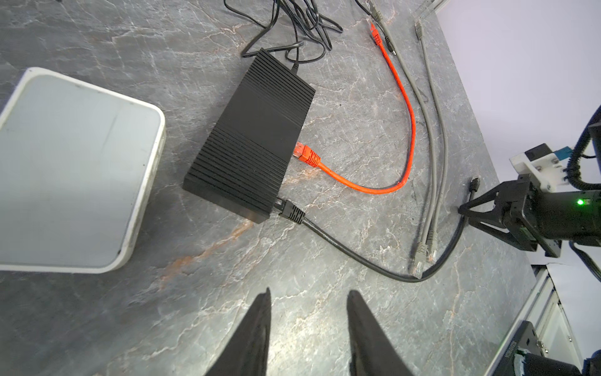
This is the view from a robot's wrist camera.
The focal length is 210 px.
How far left or right, up or down, and forward or back must the fingertips move to reach the orange plug located at (303, 152)?
[A] right 0.00 meters; up 0.02 meters; forward 0.14 meters
[B] right 0.00 meters; down 0.02 meters; forward 0.14 meters

A

What move in the plane at right angles to the fingers makes the tool tip face the black ribbed rectangular switch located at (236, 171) head-on?
[A] left 0.05 meters; down 0.02 meters
[B] right 0.05 meters; down 0.02 meters
[C] right 0.05 meters; up 0.02 meters
[D] left 0.05 meters; up 0.02 meters

D

What's the forward offset of the black ribbed rectangular switch from the fingertips along the tool axis?
[A] 0.04 meters
[B] 0.18 meters
[C] 0.09 meters
[D] 0.35 meters

C

